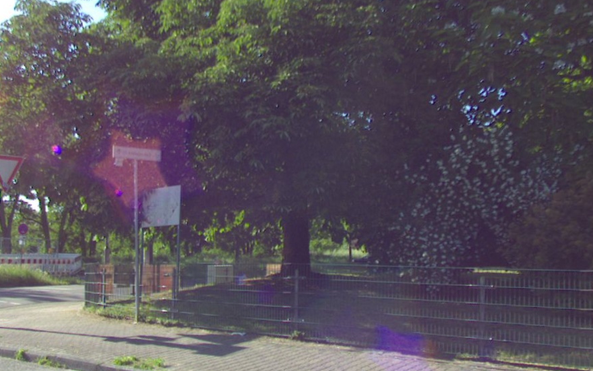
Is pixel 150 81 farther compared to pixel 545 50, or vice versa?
pixel 150 81

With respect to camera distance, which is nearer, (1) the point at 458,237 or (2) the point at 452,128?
(1) the point at 458,237

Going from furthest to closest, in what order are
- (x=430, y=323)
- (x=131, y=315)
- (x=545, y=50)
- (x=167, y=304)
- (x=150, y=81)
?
(x=150, y=81) → (x=545, y=50) → (x=167, y=304) → (x=131, y=315) → (x=430, y=323)

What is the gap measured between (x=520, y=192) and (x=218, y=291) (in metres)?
5.41

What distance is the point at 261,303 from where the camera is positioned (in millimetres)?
11321

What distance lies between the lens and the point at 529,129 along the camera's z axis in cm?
1234

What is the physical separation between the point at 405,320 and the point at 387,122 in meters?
4.67

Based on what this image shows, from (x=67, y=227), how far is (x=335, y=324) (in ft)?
165

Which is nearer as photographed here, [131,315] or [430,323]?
[430,323]

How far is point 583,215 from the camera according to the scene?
10.1 meters

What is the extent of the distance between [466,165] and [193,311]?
5.25m

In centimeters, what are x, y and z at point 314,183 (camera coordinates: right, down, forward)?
(27, -3, 1194)

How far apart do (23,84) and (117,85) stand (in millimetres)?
3416

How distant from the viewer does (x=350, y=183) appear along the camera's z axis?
13.7 m

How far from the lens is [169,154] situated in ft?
45.9

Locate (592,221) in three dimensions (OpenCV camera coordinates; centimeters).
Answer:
(393, 50, 990)

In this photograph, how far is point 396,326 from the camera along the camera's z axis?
9.34m

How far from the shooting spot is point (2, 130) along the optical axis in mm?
13753

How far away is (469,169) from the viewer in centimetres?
1204

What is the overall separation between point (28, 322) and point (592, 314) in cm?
805

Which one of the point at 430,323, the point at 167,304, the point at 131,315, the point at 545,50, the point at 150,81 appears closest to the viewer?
the point at 430,323

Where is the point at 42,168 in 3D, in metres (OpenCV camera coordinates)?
(-5.89, -0.41, 14.96)

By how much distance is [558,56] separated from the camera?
1244cm
